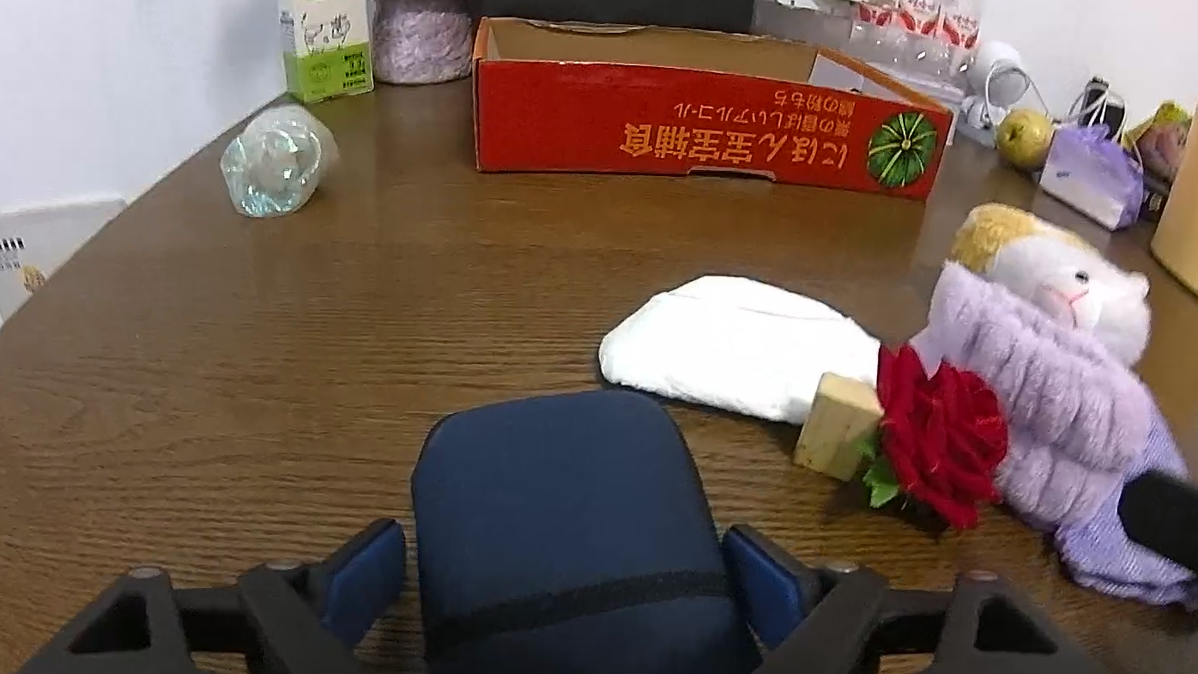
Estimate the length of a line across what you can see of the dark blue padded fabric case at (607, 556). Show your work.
Real size: about 6.4 cm
Edges: (420, 575), (717, 545)
Size in the image = sqrt((717 - 420)^2 + (575 - 545)^2) = 299 px
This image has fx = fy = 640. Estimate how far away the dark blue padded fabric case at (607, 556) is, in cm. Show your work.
Depth = focal length * real size / size in the image = 640 * 6.4 / 299 = 13.7 cm
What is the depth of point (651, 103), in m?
0.353
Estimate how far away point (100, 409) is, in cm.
19.9
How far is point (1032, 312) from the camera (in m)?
0.187
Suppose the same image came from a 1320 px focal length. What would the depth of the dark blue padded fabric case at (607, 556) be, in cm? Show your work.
Depth = focal length * real size / size in the image = 1320 * 6.4 / 299 = 28.3 cm
